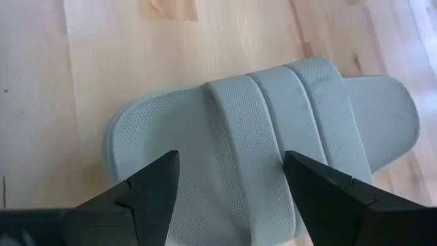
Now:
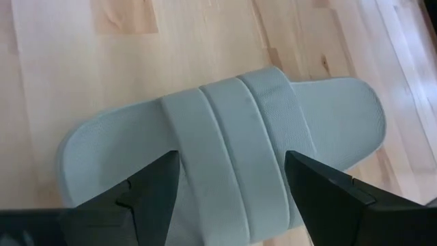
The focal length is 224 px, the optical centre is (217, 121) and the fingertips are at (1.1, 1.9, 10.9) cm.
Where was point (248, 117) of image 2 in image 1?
[297, 107]
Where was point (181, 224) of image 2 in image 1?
[225, 217]
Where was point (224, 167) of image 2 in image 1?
[274, 158]
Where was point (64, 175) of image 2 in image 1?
[113, 157]
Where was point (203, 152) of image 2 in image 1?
[252, 142]
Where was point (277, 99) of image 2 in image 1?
[327, 90]
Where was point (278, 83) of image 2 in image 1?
[326, 74]
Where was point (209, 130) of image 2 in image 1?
[258, 119]
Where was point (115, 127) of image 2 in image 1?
[162, 110]
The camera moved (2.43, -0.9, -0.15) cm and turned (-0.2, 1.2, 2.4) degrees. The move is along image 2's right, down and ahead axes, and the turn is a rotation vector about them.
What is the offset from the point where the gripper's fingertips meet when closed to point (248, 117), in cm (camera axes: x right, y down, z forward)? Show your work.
Match in image 1: (297, 107)
Lens distortion: small
With the camera's turn undone = (297, 107) rotated by (0.2, -1.2, -2.4) degrees = (291, 103)
Shift in x = 291 - 248 = 43 px
Pixels from centre = 291 - 217 = 74 px
Depth = (focal length * move right - pixels from centre * move ahead) / shift = (224 * 2.43 - 74 * (-0.15)) / 43 = (544.32 - (-11.1)) / 43 = 555.42 / 43 = 12.9 cm
Right of the camera = (x - centre x) * depth / focal length = (248 - 217) * 12.9 / 224 = 1.8 cm
Down from the camera = (y - centre y) * depth / focal length = (117 - 121) * 12.9 / 224 = -0.2 cm
Offset = (right, down, depth) - fingertips = (1.8, -0.2, 12.9) - (1.1, 1.9, 10.9) = (0.7, -2.1, 2.0) cm
Between the fingers? no
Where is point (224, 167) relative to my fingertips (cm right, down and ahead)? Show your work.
Match in image 1: (274, 158)
Lens distortion: small
With the camera's turn undone = (274, 158) rotated by (0.2, -1.2, -2.4) degrees = (270, 155)
Shift in x = 270 - 224 = 46 px
Pixels from centre = 270 - 217 = 53 px
Depth = (focal length * move right - pixels from centre * move ahead) / shift = (224 * 2.43 - 53 * (-0.15)) / 46 = (544.32 - (-7.95)) / 46 = 552.27 / 46 = 12.0 cm
Right of the camera = (x - centre x) * depth / focal length = (224 - 217) * 12.0 / 224 = 0.4 cm
Down from the camera = (y - centre y) * depth / focal length = (167 - 121) * 12.0 / 224 = 2.5 cm
Offset = (right, down, depth) - fingertips = (0.4, 2.5, 12.0) - (1.1, 1.9, 10.9) = (-0.7, 0.6, 1.1) cm
Between the fingers? maybe
